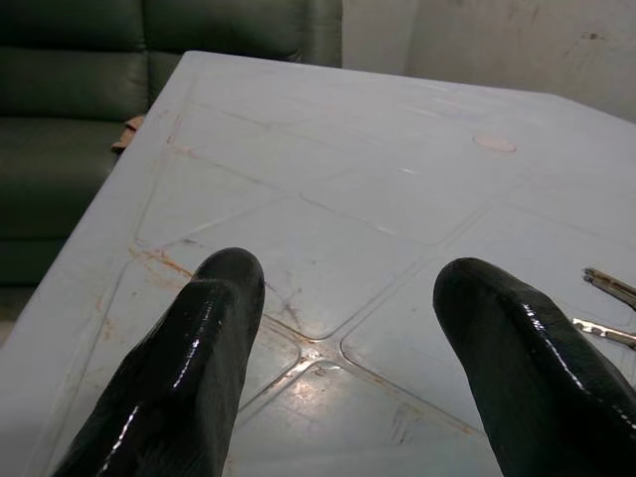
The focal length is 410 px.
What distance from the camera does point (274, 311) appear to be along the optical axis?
0.645 feet

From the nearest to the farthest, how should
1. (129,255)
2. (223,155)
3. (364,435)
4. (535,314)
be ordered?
(535,314), (364,435), (129,255), (223,155)

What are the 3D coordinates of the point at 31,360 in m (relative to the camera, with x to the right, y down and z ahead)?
(-0.112, 0.048, 0.156)

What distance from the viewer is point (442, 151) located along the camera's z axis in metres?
0.44

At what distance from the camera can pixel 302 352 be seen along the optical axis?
177 mm

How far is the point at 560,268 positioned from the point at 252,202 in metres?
0.21

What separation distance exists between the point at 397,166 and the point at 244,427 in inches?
11.34

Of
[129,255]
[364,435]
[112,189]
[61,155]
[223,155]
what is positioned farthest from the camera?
[61,155]

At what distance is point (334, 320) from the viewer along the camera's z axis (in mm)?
196

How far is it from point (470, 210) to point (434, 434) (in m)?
0.20

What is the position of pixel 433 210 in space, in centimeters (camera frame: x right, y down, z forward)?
(8.4, -1.9, 30.9)

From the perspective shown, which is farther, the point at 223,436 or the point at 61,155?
the point at 61,155

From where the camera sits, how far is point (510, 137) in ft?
1.71

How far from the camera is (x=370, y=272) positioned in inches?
9.14

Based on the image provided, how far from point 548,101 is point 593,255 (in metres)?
0.62

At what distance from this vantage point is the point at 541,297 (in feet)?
0.24

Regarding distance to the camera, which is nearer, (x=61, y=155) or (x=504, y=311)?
(x=504, y=311)

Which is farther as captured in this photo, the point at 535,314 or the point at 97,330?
the point at 97,330

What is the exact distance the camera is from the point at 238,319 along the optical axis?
79mm

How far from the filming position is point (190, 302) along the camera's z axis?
0.07m

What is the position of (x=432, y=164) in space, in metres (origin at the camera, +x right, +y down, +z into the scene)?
(0.107, -0.068, 0.395)

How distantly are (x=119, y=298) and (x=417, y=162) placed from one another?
11.63 inches

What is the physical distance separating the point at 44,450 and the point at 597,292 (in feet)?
0.91
